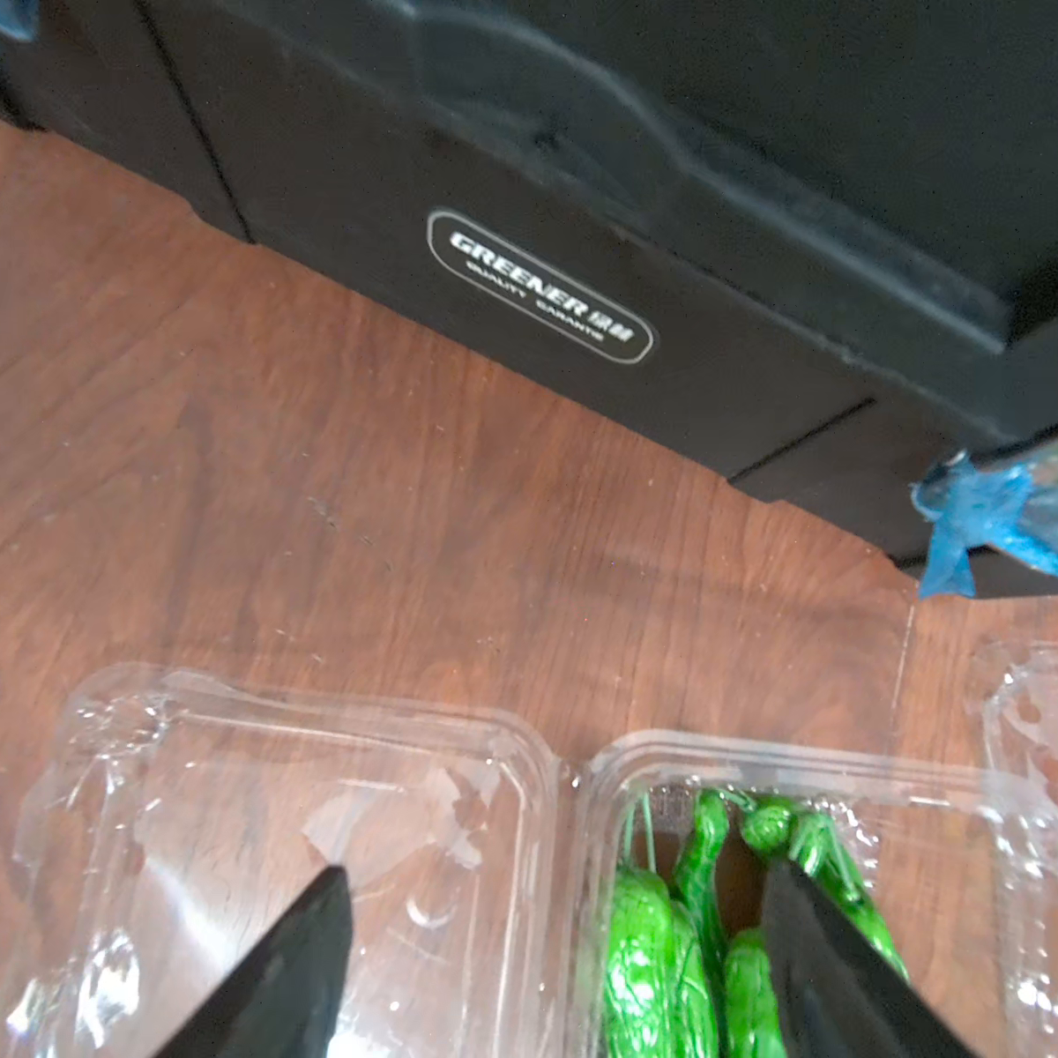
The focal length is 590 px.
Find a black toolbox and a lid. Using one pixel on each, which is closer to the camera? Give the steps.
Black toolbox: pixel (851, 240), depth ≈ 9.4 cm
Lid: pixel (204, 791), depth ≈ 16.2 cm
Compare the depths: 9.4 < 16.2
Closer to the camera: black toolbox
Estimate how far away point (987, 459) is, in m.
0.117
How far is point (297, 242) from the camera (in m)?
0.173
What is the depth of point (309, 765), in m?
0.168
